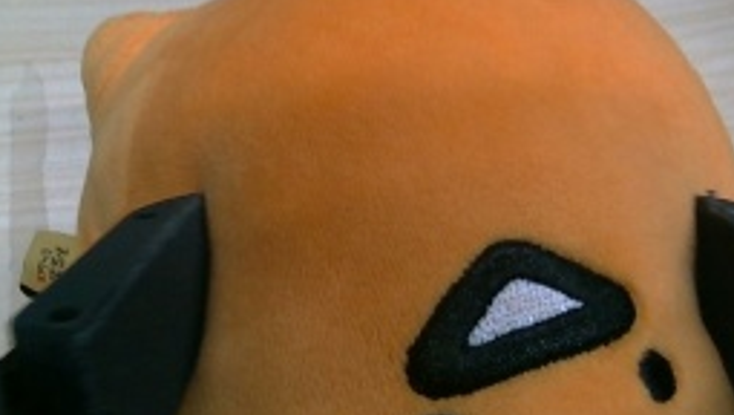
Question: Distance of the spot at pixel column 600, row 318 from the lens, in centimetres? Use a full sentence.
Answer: The camera is separated from the spot at pixel column 600, row 318 by 7.4 cm.

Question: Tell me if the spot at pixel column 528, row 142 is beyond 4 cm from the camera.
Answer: yes

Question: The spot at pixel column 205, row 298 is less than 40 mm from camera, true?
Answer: no

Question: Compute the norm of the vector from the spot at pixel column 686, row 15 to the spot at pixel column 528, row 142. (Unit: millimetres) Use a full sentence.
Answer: As the crow flies, the spot at pixel column 686, row 15 to the spot at pixel column 528, row 142 is 201 mm.

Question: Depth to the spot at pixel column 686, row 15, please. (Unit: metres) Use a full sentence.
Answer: The estimated depth of the spot at pixel column 686, row 15 from the camera is 0.237 m.

